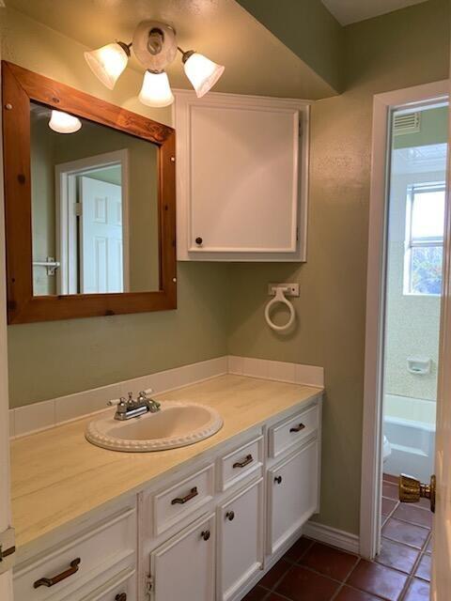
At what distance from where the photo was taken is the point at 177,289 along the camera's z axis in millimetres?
2117

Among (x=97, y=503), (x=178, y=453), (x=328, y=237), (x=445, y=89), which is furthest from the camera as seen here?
(x=328, y=237)

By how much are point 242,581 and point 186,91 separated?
6.75 ft

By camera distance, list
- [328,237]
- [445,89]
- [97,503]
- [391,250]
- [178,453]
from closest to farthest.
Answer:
[97,503]
[178,453]
[445,89]
[328,237]
[391,250]

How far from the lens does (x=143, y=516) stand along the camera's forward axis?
1.21 meters

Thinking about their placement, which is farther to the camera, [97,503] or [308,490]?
[308,490]

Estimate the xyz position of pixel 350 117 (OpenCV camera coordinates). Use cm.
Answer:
(60, -87, 206)

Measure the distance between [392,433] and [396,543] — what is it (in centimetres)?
99

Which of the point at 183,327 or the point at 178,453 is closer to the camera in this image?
the point at 178,453

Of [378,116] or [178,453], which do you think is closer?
[178,453]

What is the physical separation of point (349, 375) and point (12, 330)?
152cm

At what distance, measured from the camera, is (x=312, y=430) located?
2.14 metres

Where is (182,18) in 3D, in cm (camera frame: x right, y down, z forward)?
(-14, -95, 146)

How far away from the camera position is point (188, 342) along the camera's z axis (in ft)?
7.27

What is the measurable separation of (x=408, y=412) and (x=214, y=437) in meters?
2.62

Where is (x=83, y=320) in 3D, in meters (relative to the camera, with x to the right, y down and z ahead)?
(-0.55, 0.08, 1.69)

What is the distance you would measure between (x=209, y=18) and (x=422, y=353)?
119 inches

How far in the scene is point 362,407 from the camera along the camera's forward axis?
2.11 m

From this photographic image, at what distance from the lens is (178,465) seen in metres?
1.29

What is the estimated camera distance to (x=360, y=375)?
211 cm

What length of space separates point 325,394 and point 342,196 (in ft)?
3.26

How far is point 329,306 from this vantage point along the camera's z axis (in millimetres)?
2176

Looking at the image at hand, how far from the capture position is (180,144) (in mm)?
2002
